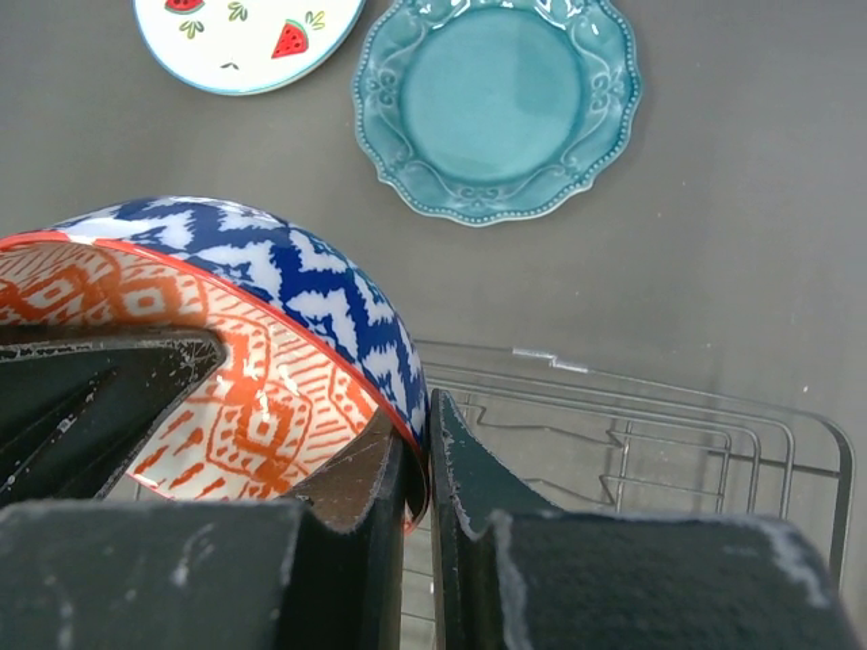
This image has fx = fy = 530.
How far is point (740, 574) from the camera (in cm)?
3.2
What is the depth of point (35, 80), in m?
0.471
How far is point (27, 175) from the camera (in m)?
0.466
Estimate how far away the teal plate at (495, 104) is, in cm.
37.7
